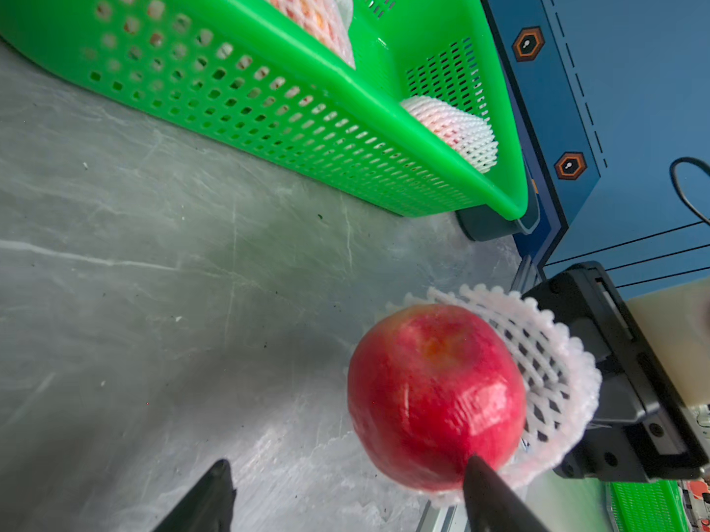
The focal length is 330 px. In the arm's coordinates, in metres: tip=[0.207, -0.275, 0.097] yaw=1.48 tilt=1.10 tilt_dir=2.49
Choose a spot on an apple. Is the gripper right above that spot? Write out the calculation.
Apple: pixel (436, 397)
Where the gripper would land: (218, 460)
Offset right in the picture ≈ 0.012 m
Offset up in the picture ≈ 0.019 m
Picture right, in the arm's axes = (cos(yaw), sin(yaw)) = (cos(1.48), sin(1.48)) = (0.091, 0.996)
Picture up, in the arm's axes = (-sin(yaw), cos(yaw)) = (-0.996, 0.091)
Move = offset right × picture right + offset up × picture up = 0.012 × (0.091, 0.996) + 0.019 × (-0.996, 0.091) = (-0.018, 0.014) m
Target = tip + move = (0.207, -0.275) + (-0.018, 0.014) = (0.189, -0.261) m
Length of the move = √((-0.018)² + 0.014²) = 0.023 m
Lined up (within 0.02 m)? 0.023 ≥ 0.02, so no
